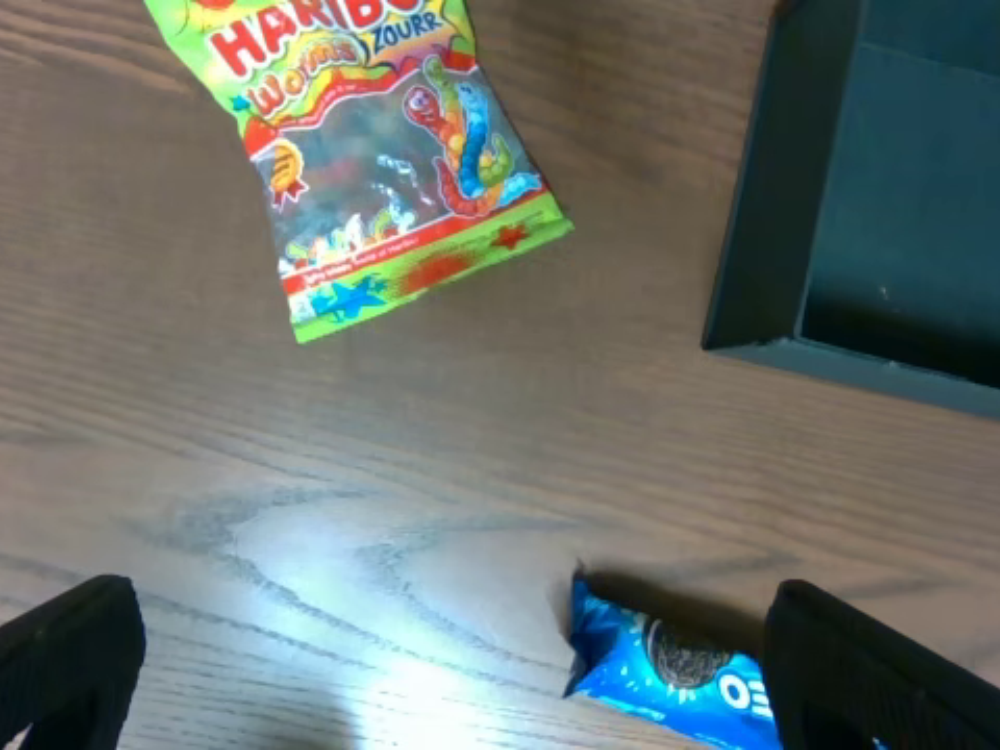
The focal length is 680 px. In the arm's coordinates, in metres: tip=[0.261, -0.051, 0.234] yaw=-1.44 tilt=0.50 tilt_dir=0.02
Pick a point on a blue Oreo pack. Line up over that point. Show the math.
Blue Oreo pack: pixel (688, 686)
Going straight down, the gripper lands at: (413, 460)
Offset right in the image ≈ 0.123 m
Offset up in the image ≈ -0.097 m
Image right, in the arm's axes = (cos(yaw), sin(yaw)) = (cos(-1.44), sin(-1.44)) = (0.130, -0.991)
Image up, in the arm's axes = (-sin(yaw), cos(yaw)) = (0.991, 0.130)
Move = offset right × image right + offset up × image up = 0.123 × (0.130, -0.991) + (-0.097) × (0.991, 0.130) = (-0.080, -0.135) m
New position = tip + move = (0.261, -0.051) + (-0.080, -0.135) = (0.181, -0.186) m
Length of the move = √((-0.080)² + (-0.135)²) = 0.157 m
Already lined up (within 0.02 m)? 0.157 ≥ 0.02, so no
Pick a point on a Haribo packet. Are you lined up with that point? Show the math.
Haribo packet: pixel (411, 201)
Going straight down, the gripper lands at: (413, 460)
Offset right in the image ≈ -0.003 m
Offset up in the image ≈ 0.121 m
Image right, in the arm's axes = (cos(yaw), sin(yaw)) = (cos(-1.44), sin(-1.44)) = (0.130, -0.991)
Image up, in the arm's axes = (-sin(yaw), cos(yaw)) = (0.991, 0.130)
Move = offset right × image right + offset up × image up = -0.003 × (0.130, -0.991) + 0.121 × (0.991, 0.130) = (0.120, 0.019) m
New position = tip + move = (0.261, -0.051) + (0.120, 0.019) = (0.381, -0.032) m
Length of the move = √(0.120² + 0.019²) = 0.121 m
Lined up (within 0.02 m)? 0.121 ≥ 0.02, so no
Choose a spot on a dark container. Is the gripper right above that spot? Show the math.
Dark container: pixel (911, 284)
Going straight down, the gripper lands at: (413, 460)
Offset right in the image ≈ 0.255 m
Offset up in the image ≈ 0.093 m
Image right, in the arm's axes = (cos(yaw), sin(yaw)) = (cos(-1.44), sin(-1.44)) = (0.130, -0.991)
Image up, in the arm's axes = (-sin(yaw), cos(yaw)) = (0.991, 0.130)
Move = offset right × image right + offset up × image up = 0.255 × (0.130, -0.991) + 0.093 × (0.991, 0.130) = (0.125, -0.241) m
New position = tip + move = (0.261, -0.051) + (0.125, -0.241) = (0.386, -0.292) m
Length of the move = √(0.125² + (-0.241)²) = 0.271 m
Lined up (within 0.02 m)? 0.271 ≥ 0.02, so no
